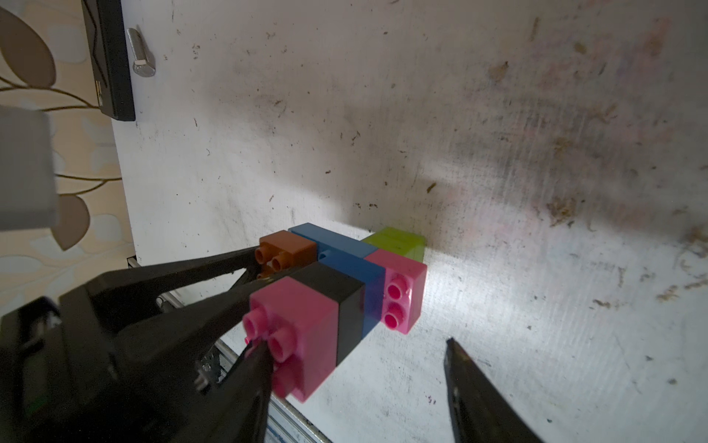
**Does the hand's line of travel pass the lime green brick at (398, 241) at a distance of 4.2 centimetres or less?**
yep

**Along the gripper's pointing direction, how far is the fingertip plane from the lime green brick at (398, 241), in cm?**
~8 centimetres

**Identify whether the pink end brick at (302, 337) is left or right of the gripper in the image.**
left

**need the TCP aimed at the pink end brick at (302, 337), camera frame up or down?**
up

